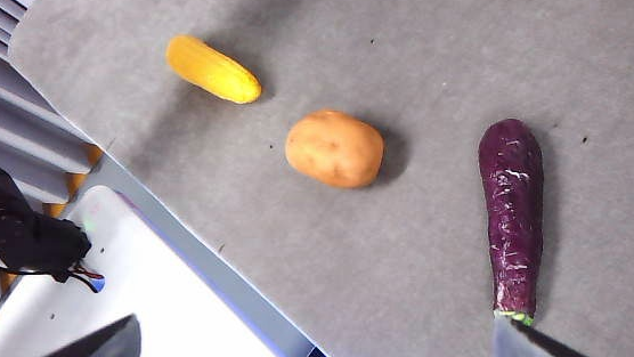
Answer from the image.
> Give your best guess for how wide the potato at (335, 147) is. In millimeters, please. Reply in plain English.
From the image, the width of the potato at (335, 147) is estimated at 61mm.
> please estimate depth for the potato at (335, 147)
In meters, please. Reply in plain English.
In camera coordinates, the potato at (335, 147) has a depth of 0.419m.
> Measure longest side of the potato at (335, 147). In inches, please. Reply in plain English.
A ruler laid along the potato at (335, 147) would read about 3.4in.
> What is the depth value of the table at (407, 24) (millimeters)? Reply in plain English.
The distance between the lens and the table at (407, 24) is 486mm.
